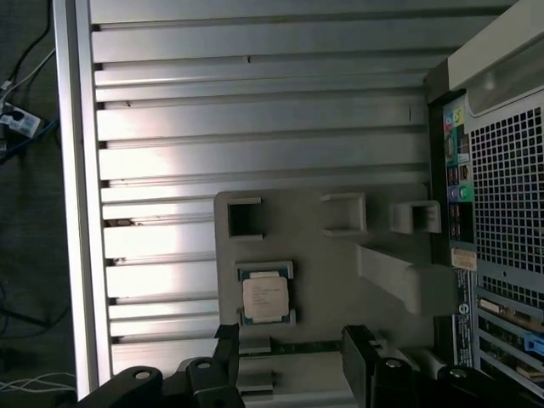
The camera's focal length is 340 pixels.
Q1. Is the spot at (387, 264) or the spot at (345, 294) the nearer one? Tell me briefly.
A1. The spot at (387, 264).

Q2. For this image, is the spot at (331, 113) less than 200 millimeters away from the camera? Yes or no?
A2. No

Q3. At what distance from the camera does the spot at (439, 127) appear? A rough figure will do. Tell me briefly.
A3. 327 millimeters from the camera.

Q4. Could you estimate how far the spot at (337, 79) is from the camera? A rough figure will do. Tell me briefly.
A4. About 342 millimeters from the camera.

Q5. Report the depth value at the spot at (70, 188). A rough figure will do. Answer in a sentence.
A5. The camera is 334 millimeters from the spot at (70, 188).

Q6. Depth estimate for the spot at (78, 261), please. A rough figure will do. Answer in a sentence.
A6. The spot at (78, 261) sits about 335 millimeters away.

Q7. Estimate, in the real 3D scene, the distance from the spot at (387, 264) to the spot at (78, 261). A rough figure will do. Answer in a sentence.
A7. I'd say 293 millimeters.

